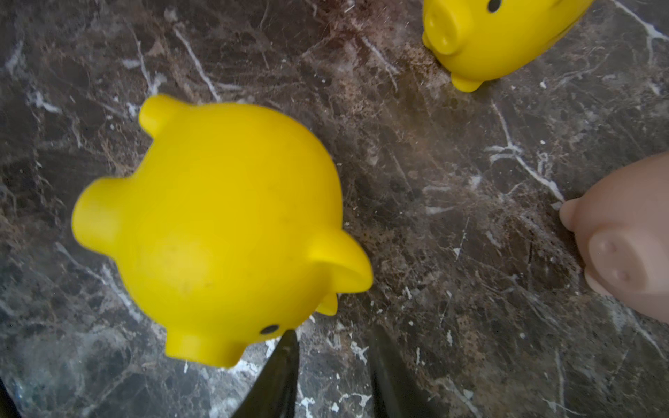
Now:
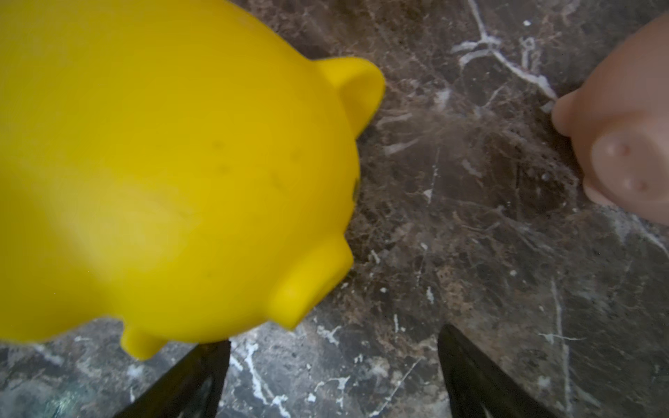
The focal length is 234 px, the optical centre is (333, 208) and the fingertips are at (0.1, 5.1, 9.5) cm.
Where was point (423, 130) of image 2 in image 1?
[457, 202]
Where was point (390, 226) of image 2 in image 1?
[423, 271]
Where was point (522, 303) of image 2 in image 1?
[529, 365]
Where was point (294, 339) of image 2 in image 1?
[330, 348]
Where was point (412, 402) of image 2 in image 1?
out of view
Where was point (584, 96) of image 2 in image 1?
[584, 203]
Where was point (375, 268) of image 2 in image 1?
[407, 302]
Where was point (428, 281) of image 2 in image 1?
[449, 325]
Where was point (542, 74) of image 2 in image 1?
[553, 180]
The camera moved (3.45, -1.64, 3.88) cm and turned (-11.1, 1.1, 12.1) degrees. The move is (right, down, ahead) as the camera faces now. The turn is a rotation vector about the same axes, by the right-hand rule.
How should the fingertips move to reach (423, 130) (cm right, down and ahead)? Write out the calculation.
Same point in image 1: (457, 202)
Lens distortion: small
Without the rotation = (457, 202) rotated by (11.1, -1.1, -12.1) degrees = (447, 130)
Shift in x = 447 - 423 = 24 px
Pixels from centre = 447 - 333 = 114 px
Depth = (focal length × move right - pixels from centre × move ahead) / shift = (234 × 3.45 - 114 × 3.88) / 24 = (807.3 - 442.32) / 24 = 364.98 / 24 = 15.2 cm
Right of the camera ≈ 5.9 cm
Down from the camera ≈ -4.7 cm
From the fingertips = (right, down, depth) - fingertips = (5.9, -4.7, 15.2) - (0.1, 5.1, 9.5) = (5.8, -9.8, 5.7) cm
Between the fingers? no
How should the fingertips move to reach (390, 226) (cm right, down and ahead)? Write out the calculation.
Same point in image 1: (423, 271)
Lens distortion: small
Without the rotation = (423, 271) rotated by (11.1, -1.1, -12.1) degrees = (422, 205)
Shift in x = 422 - 390 = 32 px
Pixels from centre = 422 - 333 = 89 px
Depth = (focal length × move right - pixels from centre × move ahead) / shift = (234 × 3.45 - 89 × 3.88) / 32 = (807.3 - 345.32) / 32 = 461.98 / 32 = 14.4 cm
Right of the camera = (x - centre x) × depth / focal length = (390 - 333) × 14.4 / 234 = 3.5 cm
Down from the camera = (y - centre y) × depth / focal length = (226 - 208) × 14.4 / 234 = 1.1 cm
From the fingertips = (right, down, depth) - fingertips = (3.5, 1.1, 14.4) - (0.1, 5.1, 9.5) = (3.4, -4.0, 4.9) cm
Between the fingers? no
